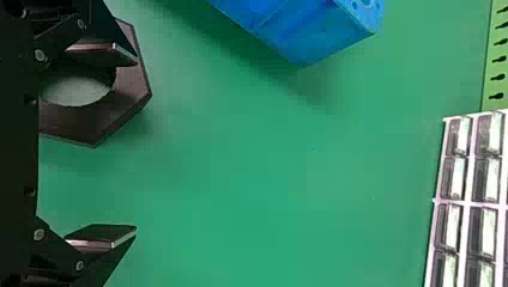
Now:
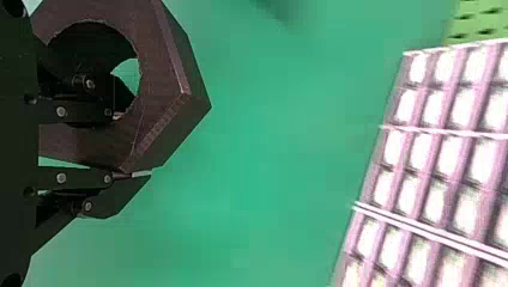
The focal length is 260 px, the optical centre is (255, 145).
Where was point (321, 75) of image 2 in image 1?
[360, 154]
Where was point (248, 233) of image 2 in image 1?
out of view
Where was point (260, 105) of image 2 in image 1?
[299, 194]
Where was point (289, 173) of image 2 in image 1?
[336, 268]
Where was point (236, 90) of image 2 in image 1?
[273, 180]
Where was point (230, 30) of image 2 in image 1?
[264, 120]
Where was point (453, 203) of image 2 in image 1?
out of view
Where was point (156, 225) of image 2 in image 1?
out of view
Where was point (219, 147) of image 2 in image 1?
[257, 247]
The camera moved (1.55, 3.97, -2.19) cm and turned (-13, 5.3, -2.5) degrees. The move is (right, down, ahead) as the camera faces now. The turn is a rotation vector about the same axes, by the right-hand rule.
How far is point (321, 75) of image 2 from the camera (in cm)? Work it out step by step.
Match in image 1: (360, 154)
Lens distortion: small
Corrected for the turn = (360, 154) rotated by (13, -5.3, 2.5) degrees = (335, 99)
Parallax in y = 99 - 75 = 24 px
Pixels from centre = 99 - 145 = -46 px
Depth = (focal length · move down - pixels from centre · move ahead) / parallax = (260 · 3.97 - (-46) · (-2.19)) / 24 = (1032.2 - 100.74) / 24 = 931.46 / 24 = 38.8 cm
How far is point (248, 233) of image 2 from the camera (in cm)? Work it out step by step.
Match in image 1: out of view, so can't triangulate
Depth ≈ 35.1 cm
